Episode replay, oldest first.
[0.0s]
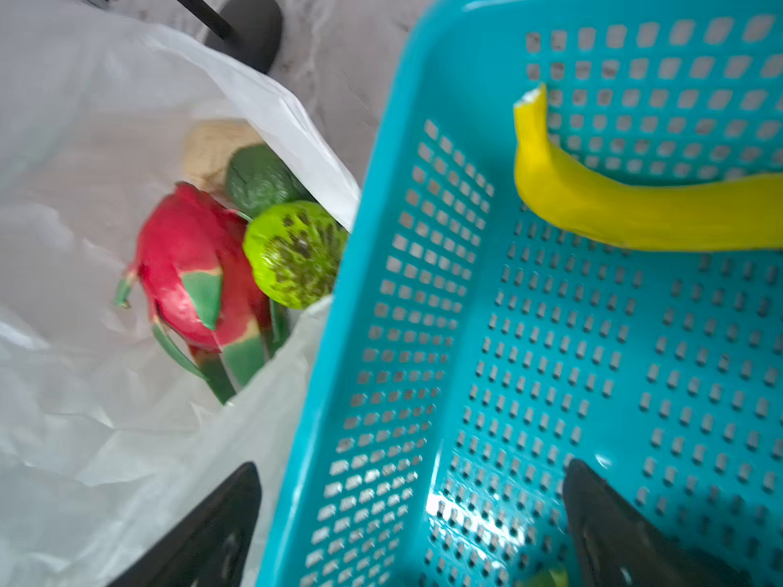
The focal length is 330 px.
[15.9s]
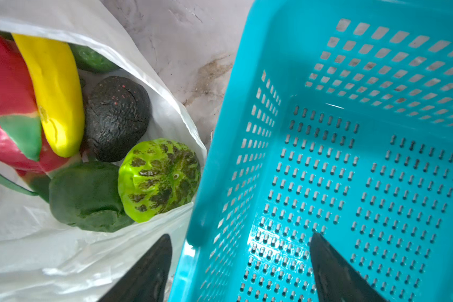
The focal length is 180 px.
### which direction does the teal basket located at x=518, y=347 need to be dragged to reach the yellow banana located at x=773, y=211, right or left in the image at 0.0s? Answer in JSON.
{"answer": "right"}

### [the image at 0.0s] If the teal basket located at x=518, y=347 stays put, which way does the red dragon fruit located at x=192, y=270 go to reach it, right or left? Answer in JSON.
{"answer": "right"}

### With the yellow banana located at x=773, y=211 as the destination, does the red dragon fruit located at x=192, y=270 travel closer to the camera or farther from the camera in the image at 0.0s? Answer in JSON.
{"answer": "closer"}

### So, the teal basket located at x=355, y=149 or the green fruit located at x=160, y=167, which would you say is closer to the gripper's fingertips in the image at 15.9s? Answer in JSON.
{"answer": "green fruit"}

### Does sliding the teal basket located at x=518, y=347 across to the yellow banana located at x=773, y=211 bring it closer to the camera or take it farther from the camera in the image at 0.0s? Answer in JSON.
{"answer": "closer"}

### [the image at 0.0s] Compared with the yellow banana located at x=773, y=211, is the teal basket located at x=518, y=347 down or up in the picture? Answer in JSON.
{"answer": "down"}

